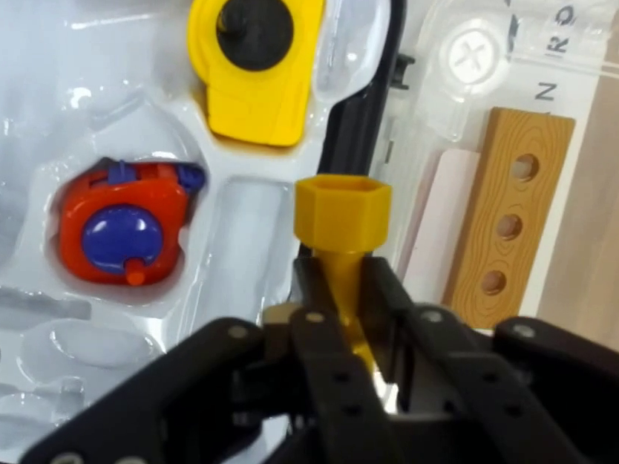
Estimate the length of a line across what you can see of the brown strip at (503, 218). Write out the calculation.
True size ≈ 3.8 cm
Edges: (467, 209), (542, 228)
Size in the image = sqrt((542 - 467)^2 + (228 - 209)^2) = 77 px
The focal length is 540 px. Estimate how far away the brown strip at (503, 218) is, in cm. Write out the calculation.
Depth = focal length * true size / size in the image = 540 * 3.8 / 77 = 26.6 cm
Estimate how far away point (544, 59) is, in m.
0.260
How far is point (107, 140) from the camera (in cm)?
22.9
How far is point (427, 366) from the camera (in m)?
0.112
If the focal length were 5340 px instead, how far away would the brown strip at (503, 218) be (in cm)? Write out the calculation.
Depth = focal length * true size / size in the image = 5340 * 3.8 / 77 = 263.5 cm
